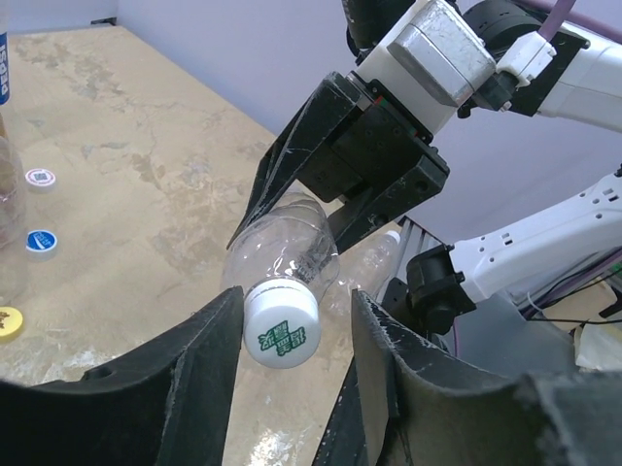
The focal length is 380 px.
Prompt: i need the depth for the white cap at (282, 319)
Answer in a sentence.
Response: The distance between the lens and the white cap at (282, 319) is 13.9 centimetres.

Prompt: Before grasping the yellow cap at (12, 319), does the gripper need to go left?
Response: Yes.

Prompt: Tell me whether the jaws would still fall short of the yellow cap at (12, 319) once pushed 10 centimetres along their axis.
Response: No.

Prompt: To get my fingers lined up with the white cap at (282, 319), which way and how far do I move sideways? Answer in a sentence.
Response: Centering the tool tip on the white cap at (282, 319) calls for a sideways translation of 0.5 centimetres to the left.

